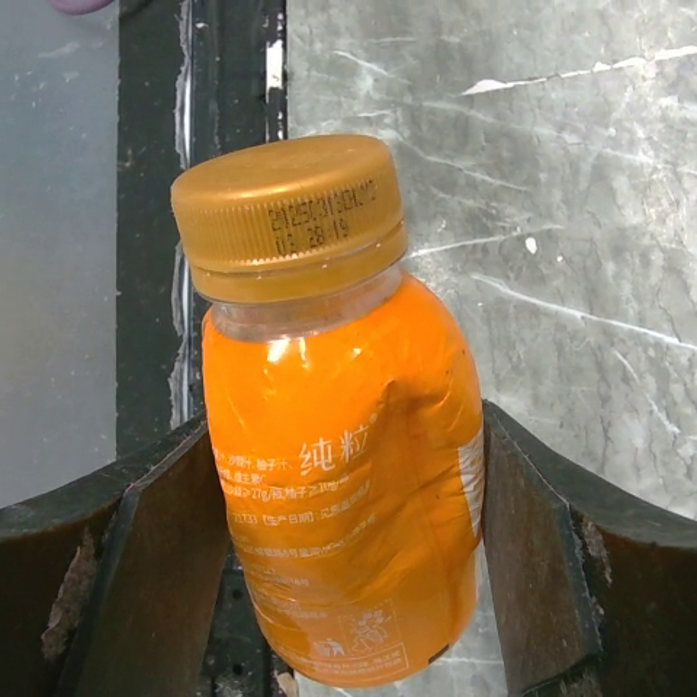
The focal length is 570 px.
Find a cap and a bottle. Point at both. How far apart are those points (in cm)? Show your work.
Cap: at (286, 204), depth ≈ 8.4 cm
Bottle: at (337, 495), depth ≈ 9.8 cm
Gap in the image plane ≈ 4.7 cm
Depth gap = 9.8 − 8.4 = 1.4 cm
Straight-line distance = √(gap in the image plane² + depth gap²) = √(4.7² + 1.4²) = 4.9 cm
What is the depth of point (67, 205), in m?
0.38
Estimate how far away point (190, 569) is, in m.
0.09
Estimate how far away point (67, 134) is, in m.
0.38
